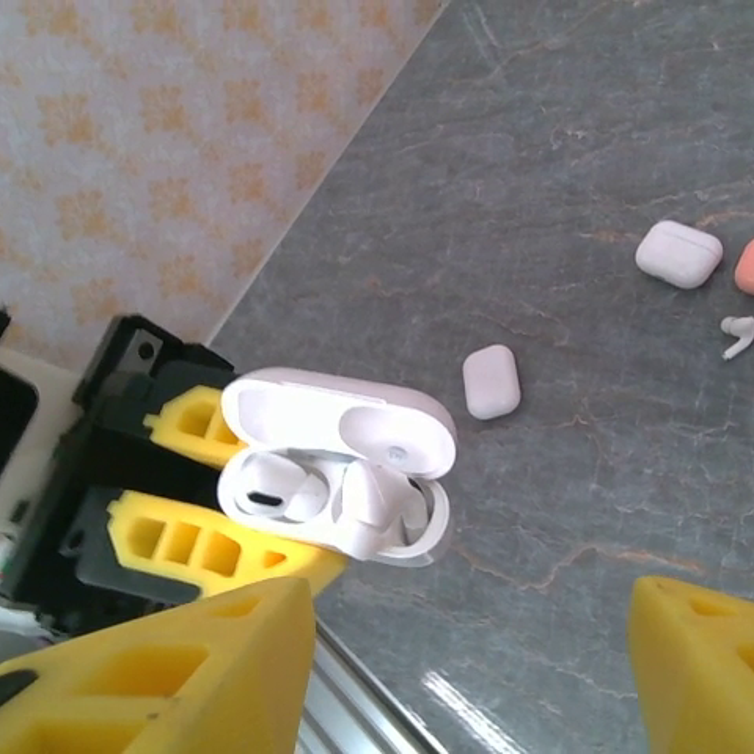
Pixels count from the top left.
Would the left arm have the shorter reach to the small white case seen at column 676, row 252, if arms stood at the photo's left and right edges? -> no
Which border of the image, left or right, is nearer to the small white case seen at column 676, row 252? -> right
